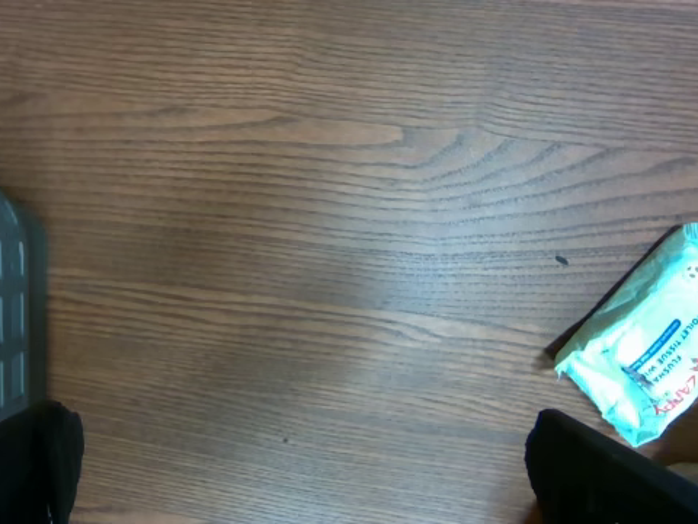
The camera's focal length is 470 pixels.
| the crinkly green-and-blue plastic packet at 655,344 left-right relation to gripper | right |
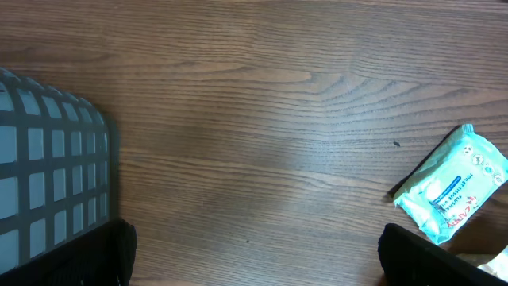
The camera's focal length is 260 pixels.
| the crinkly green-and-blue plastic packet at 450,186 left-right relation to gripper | right |
